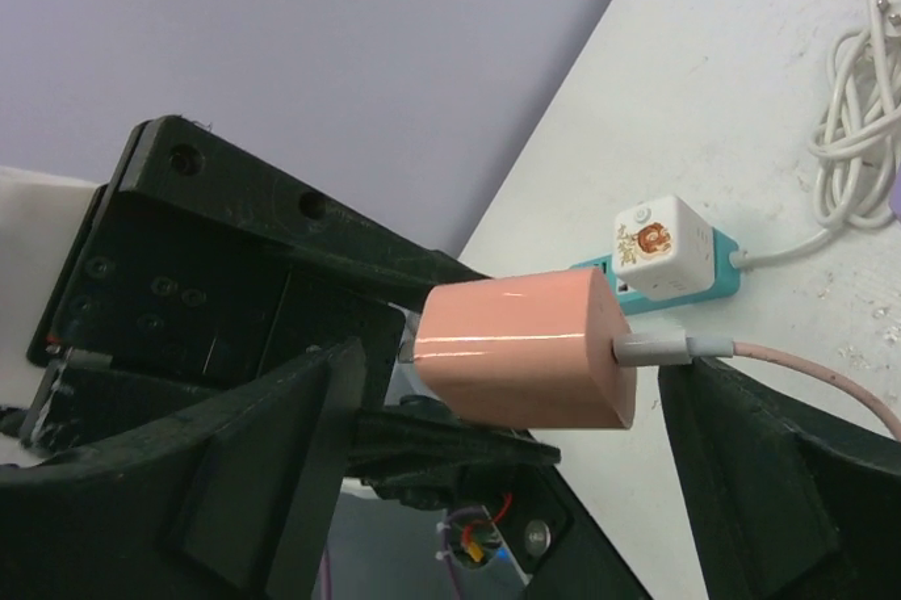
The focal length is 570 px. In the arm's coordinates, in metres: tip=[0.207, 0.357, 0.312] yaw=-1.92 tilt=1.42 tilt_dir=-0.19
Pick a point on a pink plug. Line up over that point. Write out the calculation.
Pink plug: pixel (515, 363)
Going straight down, the gripper lands at: (881, 476)
Gap right in the picture ≈ 0.022 m, after correcting for the viewing angle (in raw pixels, the point is left of the landing spot)
Gap up in the picture ≈ -0.012 m, after correcting for the viewing angle (in raw pixels, the point is above the landing spot)
Picture right, in the arm's axes = (cos(yaw), sin(yaw)) = (cos(-1.92), sin(-1.92)) = (-0.342, -0.940)
Picture up, in the arm's axes = (-sin(yaw), cos(yaw)) = (0.940, -0.342)
Move = gap right × picture right + gap up × picture up = 0.022 × (-0.342, -0.940) + (-0.012) × (0.940, -0.342) = (-0.019, -0.017) m
New position = tip + move = (0.207, 0.357) + (-0.019, -0.017) = (0.188, 0.340) m
Distance to move = √((-0.019)² + (-0.017)²) = 0.025 m
Lined up before the move (within 0.02 m)? 0.025 ≥ 0.02, so no
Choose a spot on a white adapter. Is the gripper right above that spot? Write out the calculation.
White adapter: pixel (662, 257)
Going straight down, the gripper lands at: (881, 476)
Gap right in the picture ≈ -0.073 m
Gap up in the picture ≈ 0.146 m
Picture right, in the arm's axes = (cos(yaw), sin(yaw)) = (cos(-1.92), sin(-1.92)) = (-0.342, -0.940)
Picture up, in the arm's axes = (-sin(yaw), cos(yaw)) = (0.940, -0.342)
Move = gap right × picture right + gap up × picture up = -0.073 × (-0.342, -0.940) + 0.146 × (0.940, -0.342) = (0.162, 0.019) m
New position = tip + move = (0.207, 0.357) + (0.162, 0.019) = (0.369, 0.376) m
Distance to move = √(0.162² + 0.019²) = 0.163 m
Lined up (within 0.02 m)? 0.163 ≥ 0.02, so no
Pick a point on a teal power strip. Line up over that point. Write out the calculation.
Teal power strip: pixel (728, 284)
Going straight down, the gripper lands at: (881, 476)
Gap right in the picture ≈ -0.064 m
Gap up in the picture ≈ 0.149 m
Picture right, in the arm's axes = (cos(yaw), sin(yaw)) = (cos(-1.92), sin(-1.92)) = (-0.342, -0.940)
Picture up, in the arm's axes = (-sin(yaw), cos(yaw)) = (0.940, -0.342)
Move = gap right × picture right + gap up × picture up = -0.064 × (-0.342, -0.940) + 0.149 × (0.940, -0.342) = (0.162, 0.009) m
New position = tip + move = (0.207, 0.357) + (0.162, 0.009) = (0.369, 0.366) m
Distance to move = √(0.162² + 0.009²) = 0.162 m
Lined up before the move (within 0.02 m)? 0.162 ≥ 0.02, so no
